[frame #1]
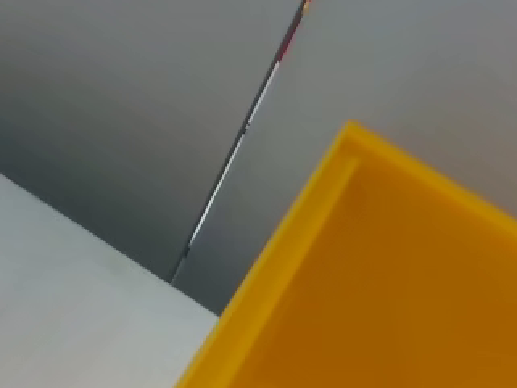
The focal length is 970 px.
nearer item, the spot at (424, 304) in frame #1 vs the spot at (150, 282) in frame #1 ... the spot at (424, 304) in frame #1
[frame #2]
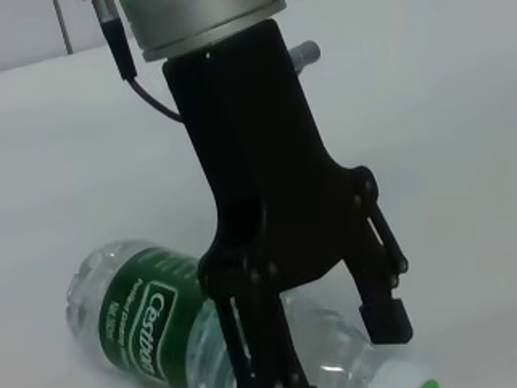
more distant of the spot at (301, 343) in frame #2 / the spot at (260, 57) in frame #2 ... the spot at (301, 343) in frame #2
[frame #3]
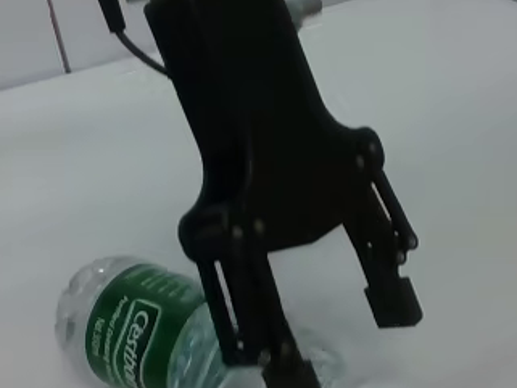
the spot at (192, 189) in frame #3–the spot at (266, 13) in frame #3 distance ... 341 millimeters
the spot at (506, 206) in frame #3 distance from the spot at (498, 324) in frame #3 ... 119 millimeters
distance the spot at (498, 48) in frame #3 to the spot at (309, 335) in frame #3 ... 455 millimeters
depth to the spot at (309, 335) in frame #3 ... 435 millimeters
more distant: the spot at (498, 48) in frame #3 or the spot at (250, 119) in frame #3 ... the spot at (498, 48) in frame #3
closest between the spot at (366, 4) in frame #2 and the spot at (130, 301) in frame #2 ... the spot at (130, 301) in frame #2
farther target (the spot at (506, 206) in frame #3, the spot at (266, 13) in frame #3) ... the spot at (506, 206) in frame #3
